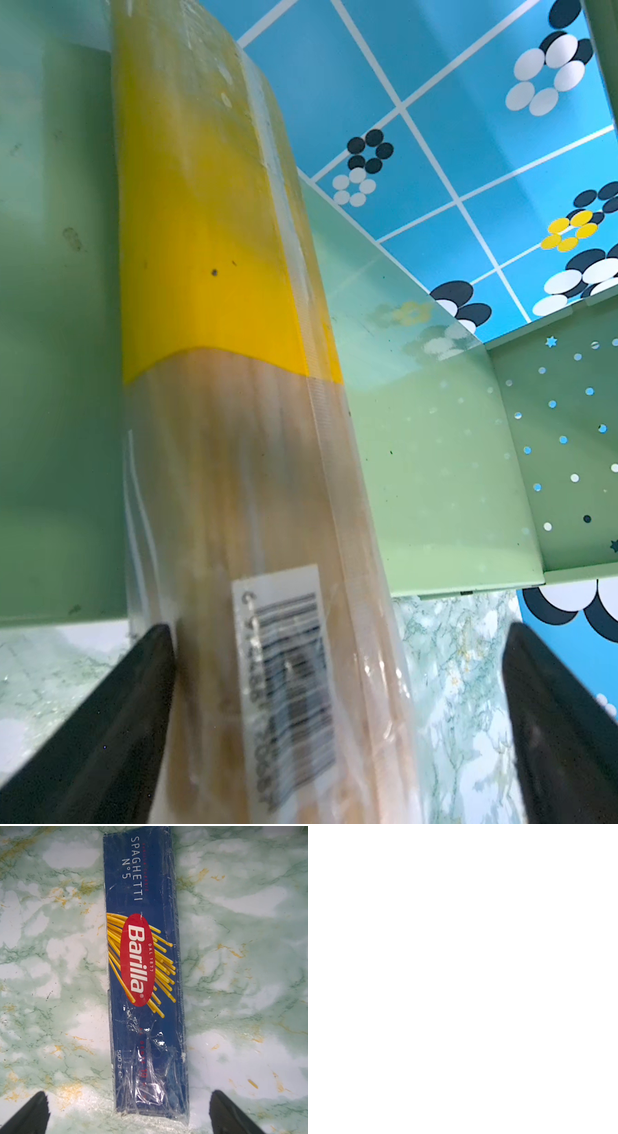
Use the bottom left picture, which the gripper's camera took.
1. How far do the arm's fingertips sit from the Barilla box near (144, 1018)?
8.1cm
